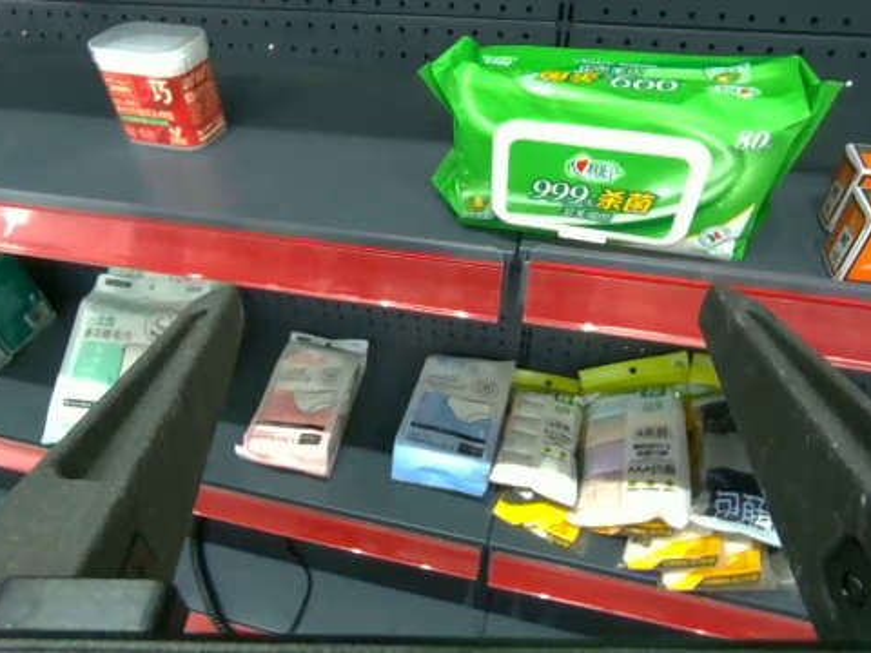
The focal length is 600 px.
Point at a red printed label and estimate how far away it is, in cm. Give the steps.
Position in the image: (167, 107)
Endpoints: (118, 112), (220, 103)
Span in the image = √((220 − 118)² + (112 − 103)²) = 102 px
Real span ≈ 8.4 cm
Distance = focal length × real span ÷ span in the image = 600 × 8.4 ÷ 102 = 49.4 cm
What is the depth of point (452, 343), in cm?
89.4
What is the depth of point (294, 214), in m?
0.427
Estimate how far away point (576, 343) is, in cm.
82.0
